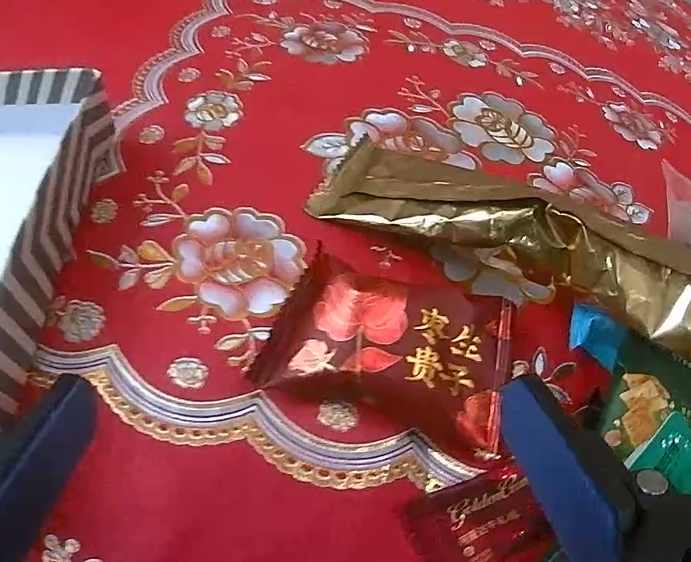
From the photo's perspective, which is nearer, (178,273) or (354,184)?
(178,273)

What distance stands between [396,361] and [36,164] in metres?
0.168

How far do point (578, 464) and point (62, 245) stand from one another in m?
0.169

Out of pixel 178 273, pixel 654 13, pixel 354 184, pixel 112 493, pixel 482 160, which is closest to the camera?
pixel 112 493

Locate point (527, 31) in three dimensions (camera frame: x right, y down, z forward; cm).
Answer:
(13.2, -17.0, 28.6)

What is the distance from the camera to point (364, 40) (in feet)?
0.809

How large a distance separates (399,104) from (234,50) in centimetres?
9.2

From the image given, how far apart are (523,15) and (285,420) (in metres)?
0.322

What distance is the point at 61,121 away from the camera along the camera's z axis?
17.1 cm

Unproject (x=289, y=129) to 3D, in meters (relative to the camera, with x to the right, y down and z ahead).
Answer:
(-0.024, -0.067, 0.203)

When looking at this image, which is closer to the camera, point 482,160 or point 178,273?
point 178,273

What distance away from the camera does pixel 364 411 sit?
150 millimetres

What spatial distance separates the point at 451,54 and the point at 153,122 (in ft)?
0.564

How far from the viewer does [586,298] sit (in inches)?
5.87

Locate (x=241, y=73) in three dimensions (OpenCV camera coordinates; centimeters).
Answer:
(-5.0, -10.3, 21.9)

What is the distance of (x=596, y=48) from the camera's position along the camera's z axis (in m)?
0.295

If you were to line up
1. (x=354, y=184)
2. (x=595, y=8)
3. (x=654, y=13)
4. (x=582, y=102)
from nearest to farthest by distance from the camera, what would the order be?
(x=354, y=184)
(x=582, y=102)
(x=595, y=8)
(x=654, y=13)

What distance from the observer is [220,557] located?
0.121 m

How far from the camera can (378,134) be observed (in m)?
0.208

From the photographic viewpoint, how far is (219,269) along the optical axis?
165mm

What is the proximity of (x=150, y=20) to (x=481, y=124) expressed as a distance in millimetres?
199

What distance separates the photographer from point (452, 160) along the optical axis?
208mm
